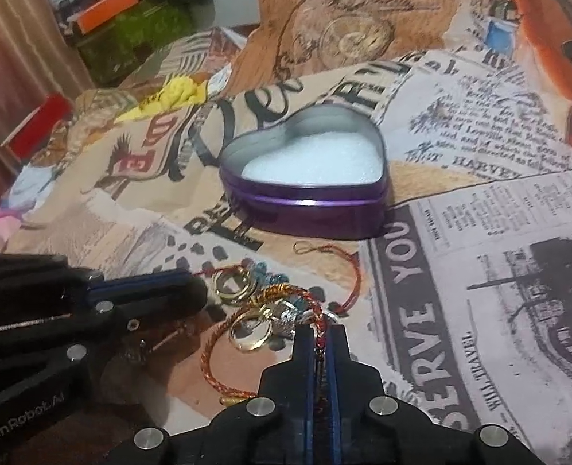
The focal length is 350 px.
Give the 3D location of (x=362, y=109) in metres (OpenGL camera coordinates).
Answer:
(0.061, 0.101, -0.274)

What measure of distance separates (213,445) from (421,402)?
85 millimetres

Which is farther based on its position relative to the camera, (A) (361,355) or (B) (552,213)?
(B) (552,213)

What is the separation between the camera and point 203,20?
159.3 centimetres

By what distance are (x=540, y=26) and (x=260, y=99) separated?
1.809 feet

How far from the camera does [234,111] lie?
33.6 cm

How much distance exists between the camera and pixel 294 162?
213 millimetres

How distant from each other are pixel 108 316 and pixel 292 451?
83 millimetres

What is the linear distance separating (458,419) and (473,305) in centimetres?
5.7

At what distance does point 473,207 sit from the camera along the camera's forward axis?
18.4 cm

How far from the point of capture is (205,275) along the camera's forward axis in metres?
0.184

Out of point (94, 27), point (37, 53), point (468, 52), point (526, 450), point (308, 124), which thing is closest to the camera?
point (526, 450)

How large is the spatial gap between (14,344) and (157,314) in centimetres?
6.1

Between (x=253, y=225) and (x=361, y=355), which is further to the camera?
(x=253, y=225)

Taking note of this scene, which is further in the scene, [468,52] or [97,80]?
[97,80]

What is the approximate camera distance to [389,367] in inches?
5.11

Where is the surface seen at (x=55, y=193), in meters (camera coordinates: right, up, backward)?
(-0.299, 0.054, -0.388)

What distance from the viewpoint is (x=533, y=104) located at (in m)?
0.233

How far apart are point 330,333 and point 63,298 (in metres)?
0.117

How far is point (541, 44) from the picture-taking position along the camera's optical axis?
1.384 feet

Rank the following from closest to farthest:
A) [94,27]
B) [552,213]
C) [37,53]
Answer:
[552,213] → [94,27] → [37,53]

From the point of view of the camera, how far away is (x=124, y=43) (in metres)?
1.311

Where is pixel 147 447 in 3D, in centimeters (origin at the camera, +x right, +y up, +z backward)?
(-3.1, -4.5, -6.2)
